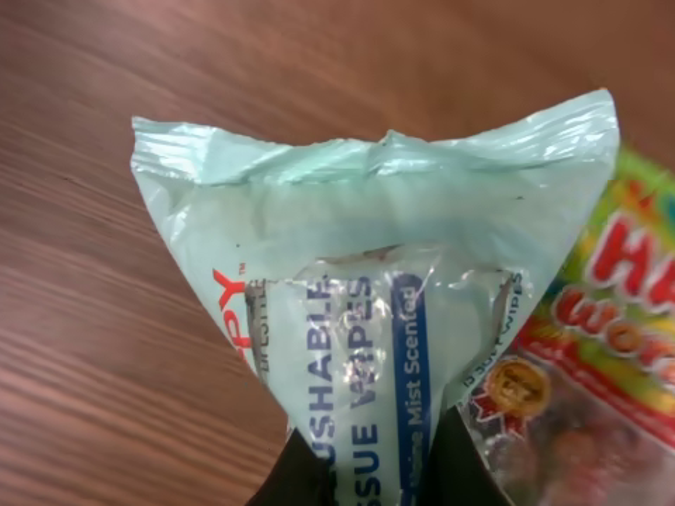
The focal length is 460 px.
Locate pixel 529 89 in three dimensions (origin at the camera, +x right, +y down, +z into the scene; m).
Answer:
(0.074, -0.063, 0.168)

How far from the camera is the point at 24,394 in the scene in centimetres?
18.6

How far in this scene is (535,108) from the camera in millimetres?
169

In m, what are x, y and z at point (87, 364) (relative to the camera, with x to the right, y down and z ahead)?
(-0.095, 0.043, 0.184)

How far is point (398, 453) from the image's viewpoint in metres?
0.066

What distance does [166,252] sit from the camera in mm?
176

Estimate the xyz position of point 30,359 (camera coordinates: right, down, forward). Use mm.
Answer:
(-115, 40, 183)

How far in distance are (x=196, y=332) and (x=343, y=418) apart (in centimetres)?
12.8

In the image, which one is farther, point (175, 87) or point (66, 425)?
point (66, 425)

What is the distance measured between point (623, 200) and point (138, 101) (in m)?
0.183

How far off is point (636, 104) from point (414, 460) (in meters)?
0.174

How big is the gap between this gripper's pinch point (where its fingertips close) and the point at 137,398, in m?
0.129

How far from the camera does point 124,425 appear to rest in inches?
7.45

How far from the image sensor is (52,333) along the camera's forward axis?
0.181 metres

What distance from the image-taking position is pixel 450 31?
0.164 m

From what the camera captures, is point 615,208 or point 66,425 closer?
point 615,208

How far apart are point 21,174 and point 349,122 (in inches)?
4.58

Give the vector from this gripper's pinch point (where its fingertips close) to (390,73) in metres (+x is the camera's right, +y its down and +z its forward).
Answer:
(0.011, -0.100, 0.072)

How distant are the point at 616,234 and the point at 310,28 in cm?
13.7

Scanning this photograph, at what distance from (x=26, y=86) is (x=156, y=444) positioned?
0.460ft

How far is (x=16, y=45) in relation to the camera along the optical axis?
0.533ft

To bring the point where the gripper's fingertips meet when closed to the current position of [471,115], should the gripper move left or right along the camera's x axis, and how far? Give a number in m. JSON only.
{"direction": "right", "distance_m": 0.042}

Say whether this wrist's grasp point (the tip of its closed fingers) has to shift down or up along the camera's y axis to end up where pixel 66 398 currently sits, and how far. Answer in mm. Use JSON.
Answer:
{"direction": "down", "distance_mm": 22}

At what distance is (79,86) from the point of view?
0.165 m

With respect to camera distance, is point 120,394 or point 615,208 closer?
point 615,208
